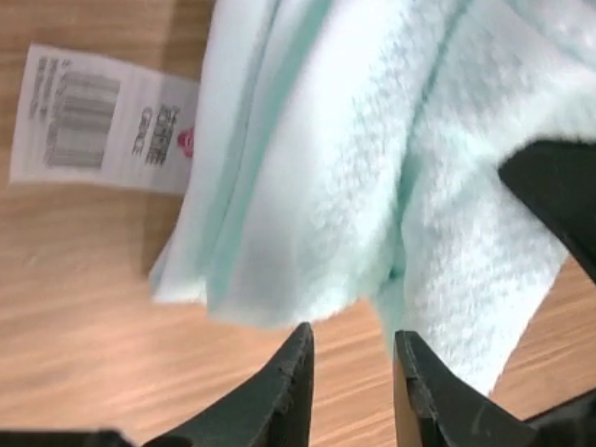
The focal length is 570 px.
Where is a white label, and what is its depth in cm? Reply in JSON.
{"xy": [106, 122], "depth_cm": 13.0}
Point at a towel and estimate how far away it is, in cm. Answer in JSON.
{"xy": [386, 57], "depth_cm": 13.5}
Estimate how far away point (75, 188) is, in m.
0.14
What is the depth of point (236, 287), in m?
0.15
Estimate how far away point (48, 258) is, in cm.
14.2
